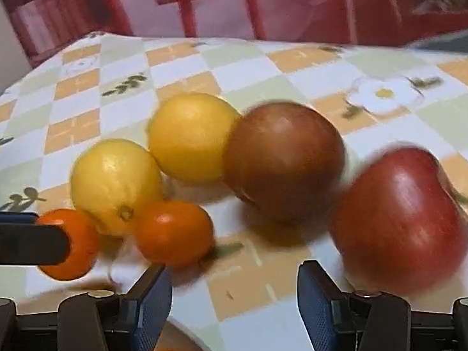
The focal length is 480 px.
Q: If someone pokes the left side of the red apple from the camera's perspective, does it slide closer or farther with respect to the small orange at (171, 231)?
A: farther
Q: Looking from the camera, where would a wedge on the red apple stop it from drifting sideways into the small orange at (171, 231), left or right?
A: left
